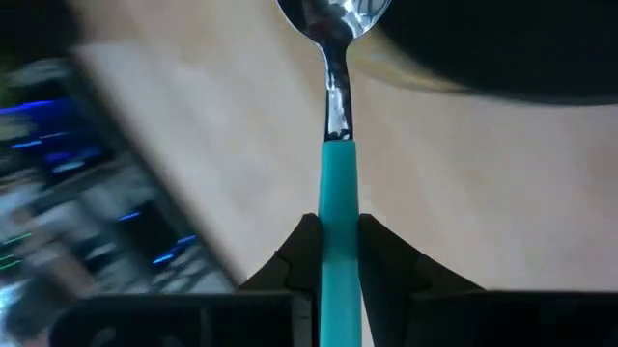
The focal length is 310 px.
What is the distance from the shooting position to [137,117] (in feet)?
1.27

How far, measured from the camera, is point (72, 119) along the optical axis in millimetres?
408

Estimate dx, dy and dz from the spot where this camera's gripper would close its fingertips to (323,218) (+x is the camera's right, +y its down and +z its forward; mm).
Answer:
(-6, -6, -14)

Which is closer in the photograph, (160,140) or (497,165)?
(497,165)

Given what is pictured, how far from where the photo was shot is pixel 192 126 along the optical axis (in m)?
0.33

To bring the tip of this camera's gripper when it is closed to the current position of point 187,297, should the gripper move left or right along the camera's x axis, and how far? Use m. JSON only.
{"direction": "left", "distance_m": 0.024}

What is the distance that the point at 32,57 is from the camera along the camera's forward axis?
0.32m

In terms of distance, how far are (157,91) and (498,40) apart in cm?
31.5

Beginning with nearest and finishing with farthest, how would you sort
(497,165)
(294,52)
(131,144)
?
(497,165) → (294,52) → (131,144)

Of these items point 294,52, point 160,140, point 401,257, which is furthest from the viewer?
point 160,140

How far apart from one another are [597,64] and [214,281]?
49.6cm

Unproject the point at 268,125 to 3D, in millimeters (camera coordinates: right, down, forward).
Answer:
(-37, -44, 271)

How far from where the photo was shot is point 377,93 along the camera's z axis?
7.95 inches

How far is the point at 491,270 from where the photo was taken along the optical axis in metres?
0.23

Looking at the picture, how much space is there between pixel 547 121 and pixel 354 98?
4.32 inches

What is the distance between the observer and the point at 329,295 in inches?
3.48

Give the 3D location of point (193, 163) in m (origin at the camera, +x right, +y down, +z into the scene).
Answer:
(-0.141, -0.016, 0.374)

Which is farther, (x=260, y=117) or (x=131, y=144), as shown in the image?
(x=131, y=144)

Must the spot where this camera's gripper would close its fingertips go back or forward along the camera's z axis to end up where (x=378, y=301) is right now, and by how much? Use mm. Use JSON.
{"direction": "back", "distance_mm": 31}

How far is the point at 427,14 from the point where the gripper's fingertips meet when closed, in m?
0.12

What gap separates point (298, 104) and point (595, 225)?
0.20 meters

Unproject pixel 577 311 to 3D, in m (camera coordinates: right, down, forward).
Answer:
(0.030, 0.015, 0.035)

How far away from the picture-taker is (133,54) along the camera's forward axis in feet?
1.05

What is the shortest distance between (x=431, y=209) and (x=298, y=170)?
0.382 ft

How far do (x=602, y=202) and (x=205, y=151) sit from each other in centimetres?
33.0

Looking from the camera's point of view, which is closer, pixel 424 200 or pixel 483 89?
pixel 483 89

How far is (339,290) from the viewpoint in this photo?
8.9 centimetres
